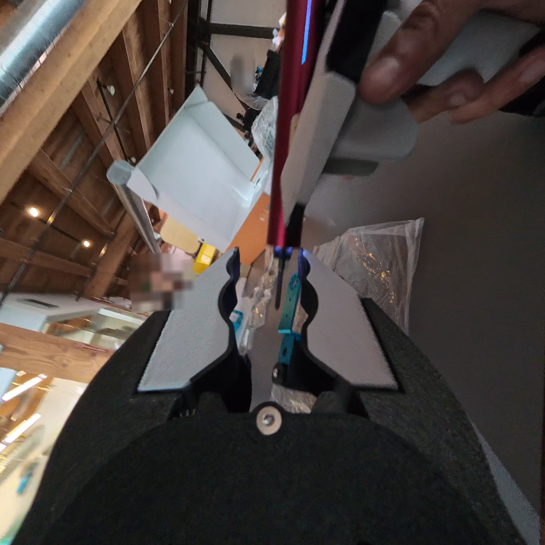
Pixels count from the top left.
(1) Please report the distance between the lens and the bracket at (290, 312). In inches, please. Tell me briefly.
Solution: From the viewpoint of this photo, the bracket at (290, 312) is 9in away.
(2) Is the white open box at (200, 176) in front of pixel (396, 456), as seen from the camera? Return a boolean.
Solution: false
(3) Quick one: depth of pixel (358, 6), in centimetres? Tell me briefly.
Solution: Pixel (358, 6) appears at a camera distance of 8cm.
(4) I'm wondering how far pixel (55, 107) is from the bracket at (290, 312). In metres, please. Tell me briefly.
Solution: The distance from the bracket at (290, 312) to pixel (55, 107) is 3.64m.
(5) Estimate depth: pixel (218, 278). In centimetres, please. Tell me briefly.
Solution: Pixel (218, 278) appears at a camera distance of 10cm.
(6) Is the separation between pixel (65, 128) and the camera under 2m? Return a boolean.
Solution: false
